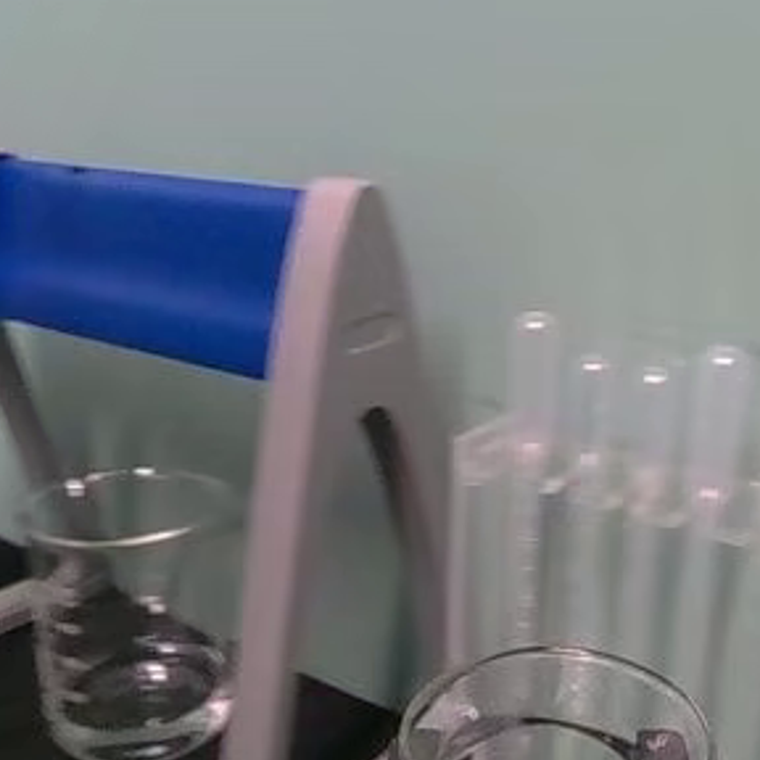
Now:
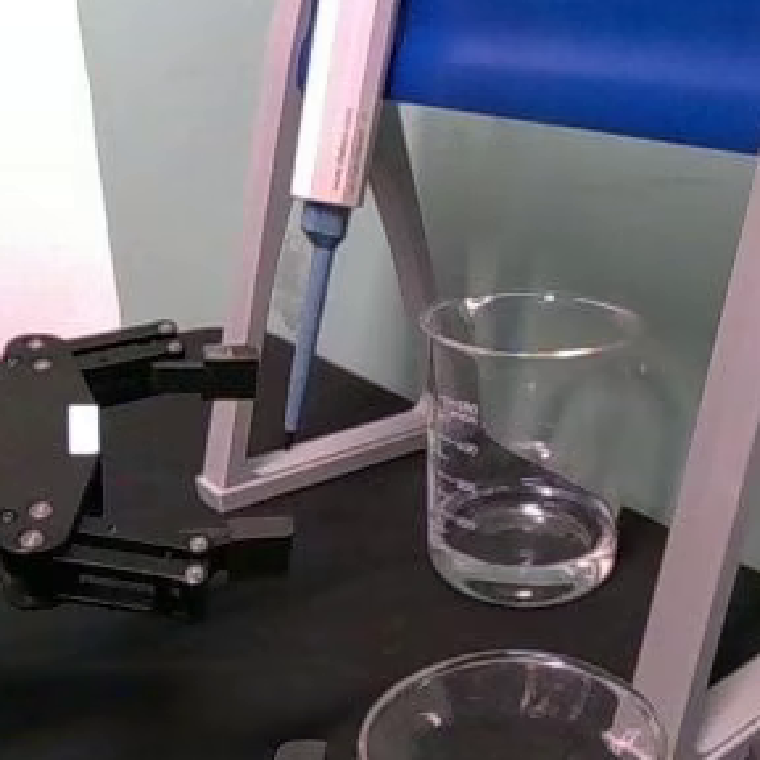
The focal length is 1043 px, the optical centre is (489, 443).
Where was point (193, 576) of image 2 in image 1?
out of view
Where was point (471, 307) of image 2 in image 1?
[73, 489]
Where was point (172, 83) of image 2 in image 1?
out of view
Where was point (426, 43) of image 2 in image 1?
[0, 263]
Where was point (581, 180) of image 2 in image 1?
hidden
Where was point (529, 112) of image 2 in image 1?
[92, 332]
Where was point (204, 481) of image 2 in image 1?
out of view
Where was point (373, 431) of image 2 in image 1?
out of view
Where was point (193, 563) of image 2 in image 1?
out of view
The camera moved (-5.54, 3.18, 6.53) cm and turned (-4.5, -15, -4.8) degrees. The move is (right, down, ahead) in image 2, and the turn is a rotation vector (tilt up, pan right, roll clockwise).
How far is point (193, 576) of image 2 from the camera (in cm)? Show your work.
Match in image 1: out of view, so can't triangulate
Depth ≈ 27.3 cm
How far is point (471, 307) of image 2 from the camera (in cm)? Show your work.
Match in image 1: (73, 489)
Lens distortion: small
With the camera's turn undone = (73, 489) rotated by (4.5, 15, 4.8) degrees = (366, 385)
Disparity in x = 366 − 471 = -105 px
Pixels from centre = 366 − 489 = -123 px
Depth = (focal length × move right − pixels from centre × move ahead) / disparity = (1043 × (-5.54) − (-123) × 6.53) / (-105) = (-5778.22 − (-803.19)) / (-105) = -4975.03 / (-105) = 47.4 cm
